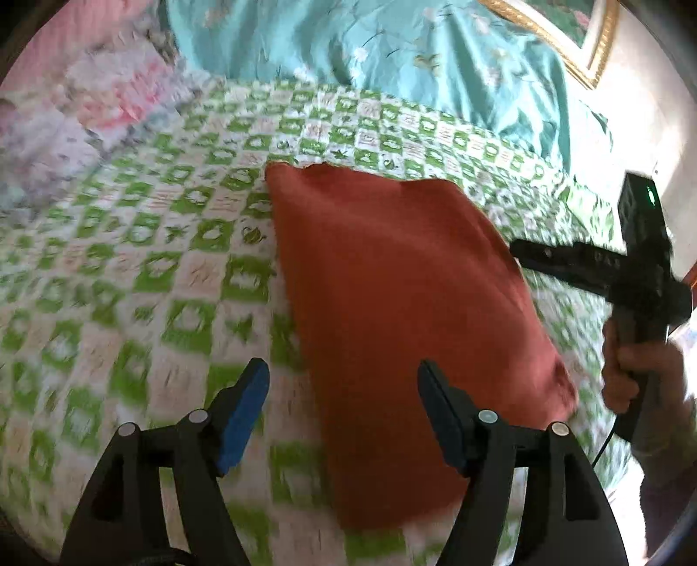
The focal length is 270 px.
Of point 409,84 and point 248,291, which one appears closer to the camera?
point 248,291

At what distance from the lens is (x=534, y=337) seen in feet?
0.592

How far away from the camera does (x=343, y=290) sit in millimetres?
180

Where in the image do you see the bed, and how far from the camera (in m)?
(183, 244), 0.200 m

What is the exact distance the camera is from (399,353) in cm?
15.9

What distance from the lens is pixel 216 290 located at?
0.604 feet

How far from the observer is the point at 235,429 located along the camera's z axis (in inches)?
2.87

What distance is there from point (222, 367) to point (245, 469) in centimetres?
6.6

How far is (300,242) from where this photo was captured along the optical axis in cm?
20.2

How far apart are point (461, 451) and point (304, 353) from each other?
119 millimetres

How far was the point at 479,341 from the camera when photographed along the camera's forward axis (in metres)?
0.170

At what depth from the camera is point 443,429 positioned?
0.080m

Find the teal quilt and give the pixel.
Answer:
(370, 57)

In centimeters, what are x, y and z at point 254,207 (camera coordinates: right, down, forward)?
(-8.8, -8.2, 24.6)

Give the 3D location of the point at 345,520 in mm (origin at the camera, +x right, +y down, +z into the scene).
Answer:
(1, 128, 109)

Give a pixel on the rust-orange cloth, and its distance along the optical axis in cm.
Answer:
(392, 305), 17.7 cm

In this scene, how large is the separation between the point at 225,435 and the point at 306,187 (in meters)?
0.231

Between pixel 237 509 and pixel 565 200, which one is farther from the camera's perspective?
pixel 565 200

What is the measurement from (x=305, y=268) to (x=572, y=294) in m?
0.391

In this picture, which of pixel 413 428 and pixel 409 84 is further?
pixel 409 84
